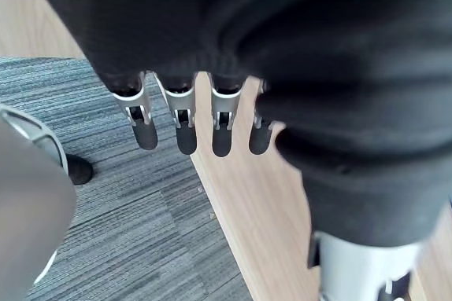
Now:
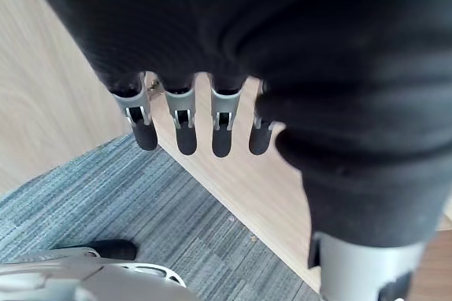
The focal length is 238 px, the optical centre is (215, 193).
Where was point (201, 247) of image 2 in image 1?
[160, 202]
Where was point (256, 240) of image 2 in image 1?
[214, 218]
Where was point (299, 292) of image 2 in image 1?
[232, 281]
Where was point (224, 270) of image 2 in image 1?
[171, 231]
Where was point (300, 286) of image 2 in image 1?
[235, 276]
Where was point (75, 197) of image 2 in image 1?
[56, 98]
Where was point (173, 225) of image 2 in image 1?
[141, 169]
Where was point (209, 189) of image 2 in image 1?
hidden
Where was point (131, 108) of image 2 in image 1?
on the gripper
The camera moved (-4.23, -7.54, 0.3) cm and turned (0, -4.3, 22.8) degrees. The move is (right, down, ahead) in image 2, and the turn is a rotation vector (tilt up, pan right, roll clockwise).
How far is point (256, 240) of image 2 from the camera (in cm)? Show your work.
Match in image 1: (214, 218)
Lens distortion: small
Corrected for the turn = (214, 218) rotated by (0, 4.3, -22.8) degrees = (241, 213)
Disparity in y = 213 − 240 = -27 px
Pixels from centre = 213 − 193 = 20 px
Depth = (focal length × move down − pixels from centre × move ahead) / disparity = (238 × (-7.54) − 20 × 0.3) / (-27) = (-1794.52 − 6) / (-27) = -1800.52 / (-27) = 66.7 cm
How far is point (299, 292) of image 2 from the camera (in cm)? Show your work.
Match in image 1: (232, 281)
Lens distortion: small
Corrected for the turn = (232, 281) rotated by (0, 4.3, -22.8) degrees = (283, 265)
Disparity in y = 265 − 292 = -27 px
Pixels from centre = 265 − 193 = 72 px
Depth = (focal length × move down − pixels from centre × move ahead) / disparity = (238 × (-7.54) − 72 × 0.3) / (-27) = (-1794.52 − 21.6) / (-27) = -1816.12 / (-27) = 67.3 cm
